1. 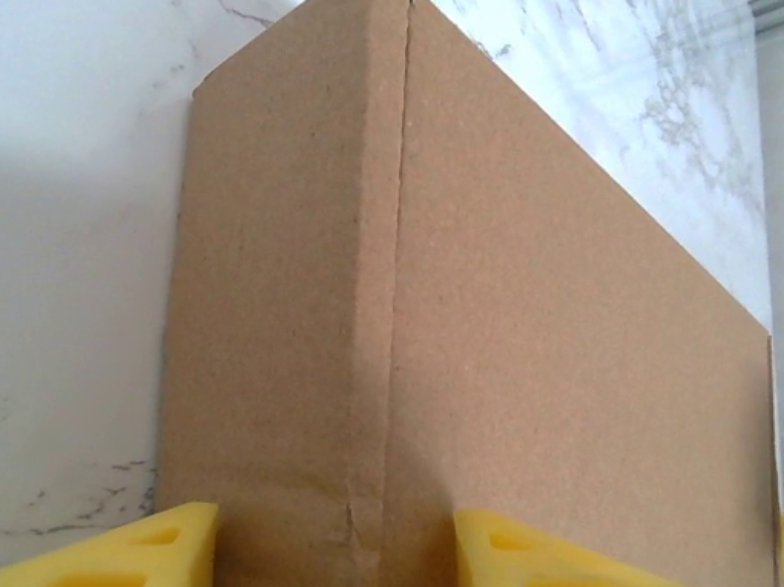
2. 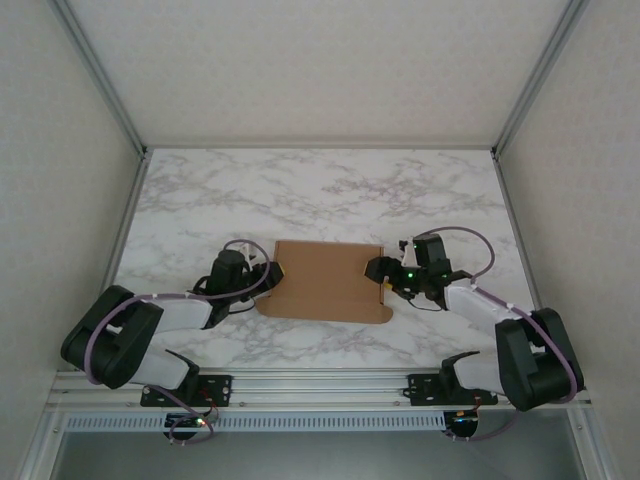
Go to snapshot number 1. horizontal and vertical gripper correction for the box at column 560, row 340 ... right 4.4 centimeters and up 1.7 centimeters
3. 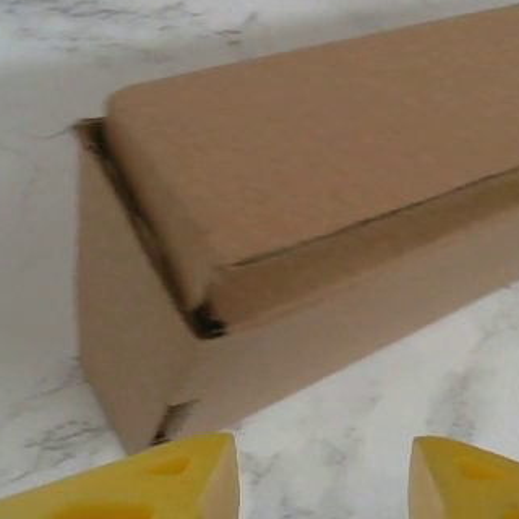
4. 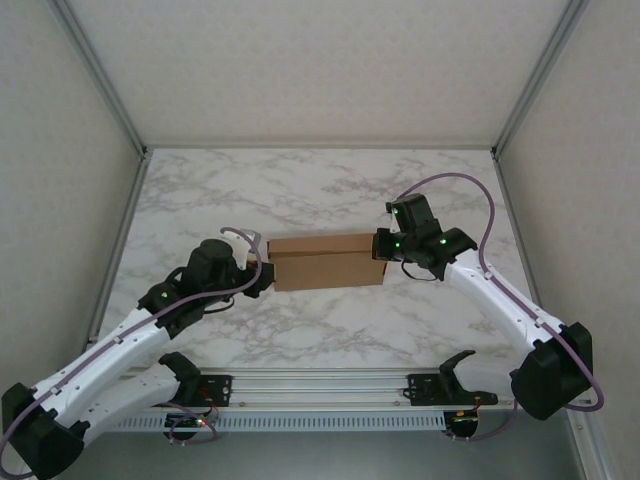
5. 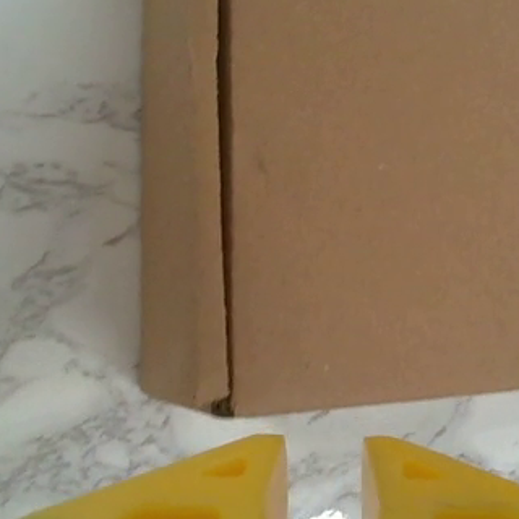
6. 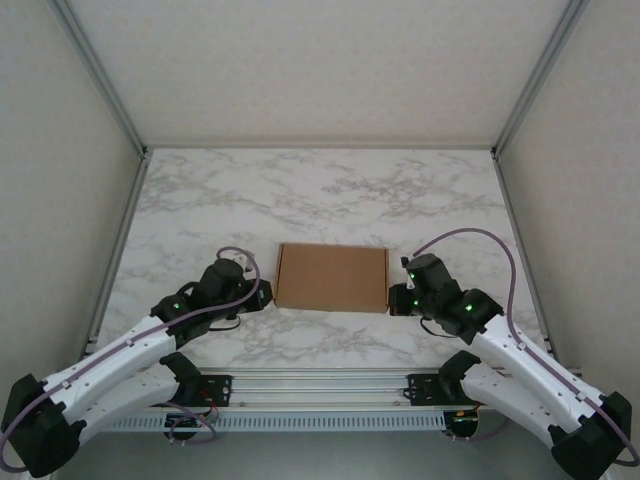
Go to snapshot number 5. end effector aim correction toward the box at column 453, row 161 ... right 3.6 centimeters and up 0.8 centimeters
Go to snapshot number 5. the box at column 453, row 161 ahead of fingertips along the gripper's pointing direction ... 11.1 centimeters
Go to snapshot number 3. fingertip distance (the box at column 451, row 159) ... 7.4 centimeters
